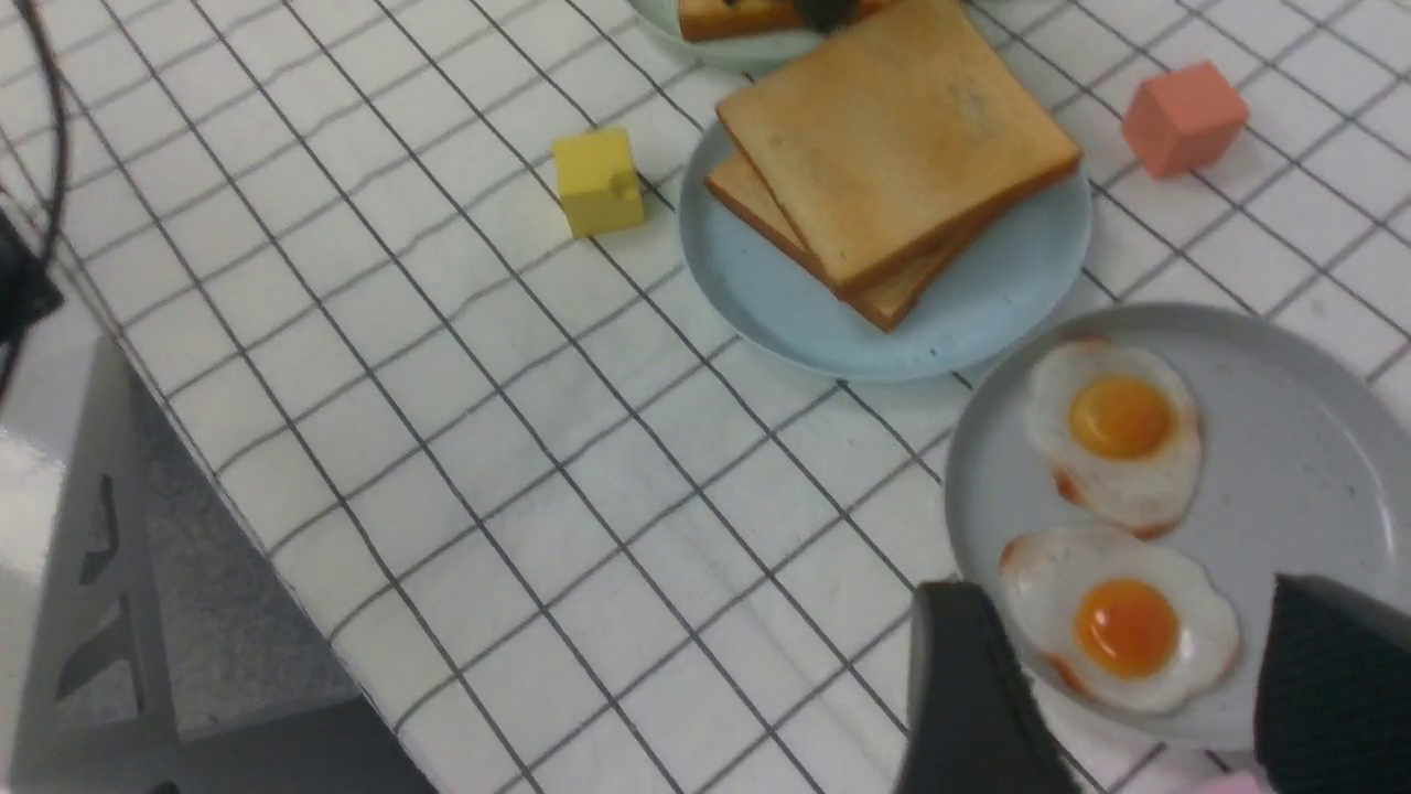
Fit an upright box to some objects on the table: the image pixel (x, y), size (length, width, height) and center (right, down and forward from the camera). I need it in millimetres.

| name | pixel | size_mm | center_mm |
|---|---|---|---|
| pink cube | [1176, 122] | [41, 38, 34] | [220, -123, 463] |
| yellow cube | [599, 189] | [36, 34, 34] | [-50, -100, 478] |

